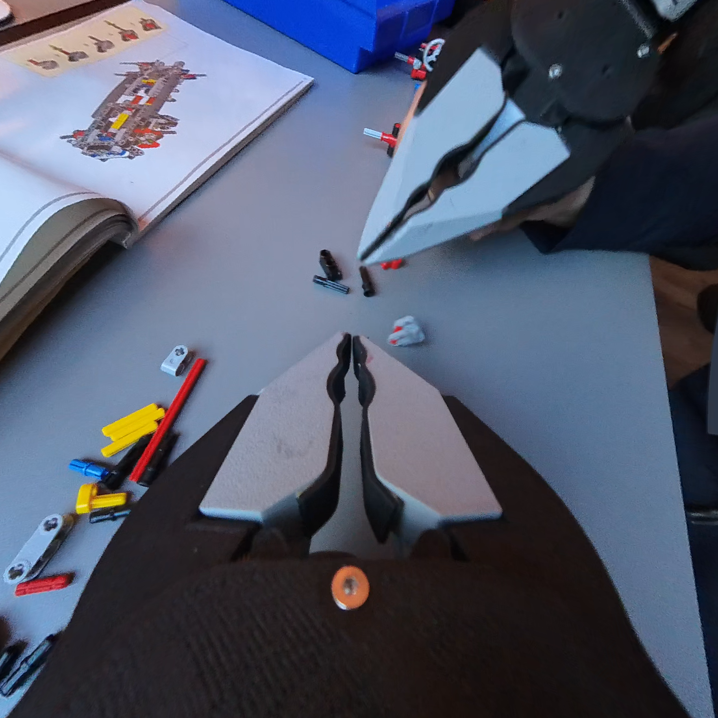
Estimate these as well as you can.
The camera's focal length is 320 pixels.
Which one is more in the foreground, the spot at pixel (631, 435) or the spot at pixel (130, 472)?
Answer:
spot at pixel (130, 472)
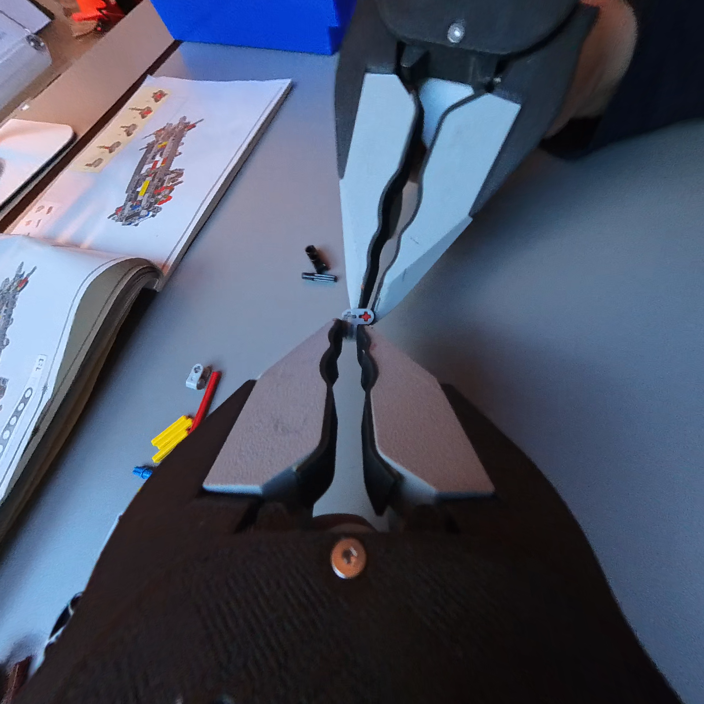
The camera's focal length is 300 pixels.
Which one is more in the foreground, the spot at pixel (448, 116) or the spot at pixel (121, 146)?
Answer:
spot at pixel (448, 116)
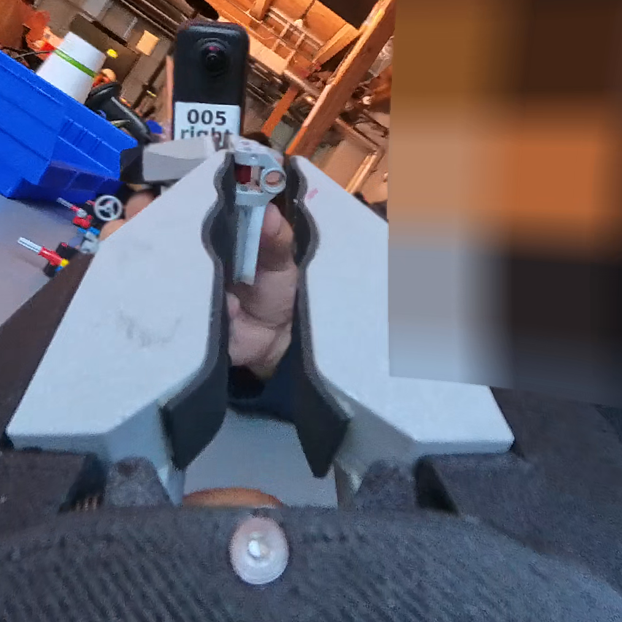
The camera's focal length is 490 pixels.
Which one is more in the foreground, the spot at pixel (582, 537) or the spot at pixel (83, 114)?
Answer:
spot at pixel (582, 537)
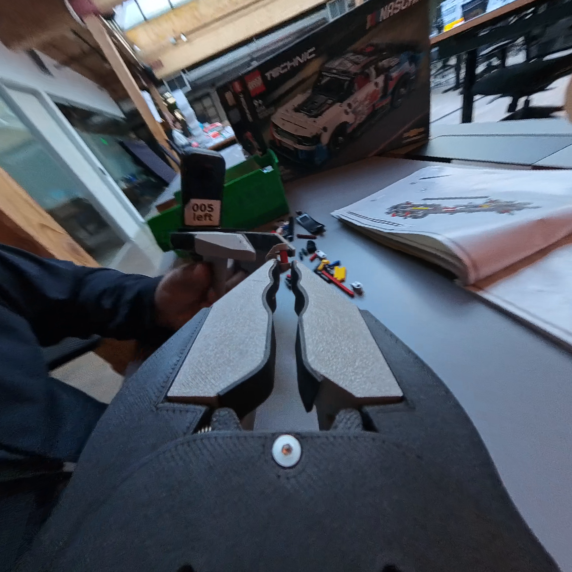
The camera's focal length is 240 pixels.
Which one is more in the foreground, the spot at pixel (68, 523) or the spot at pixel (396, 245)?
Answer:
spot at pixel (68, 523)
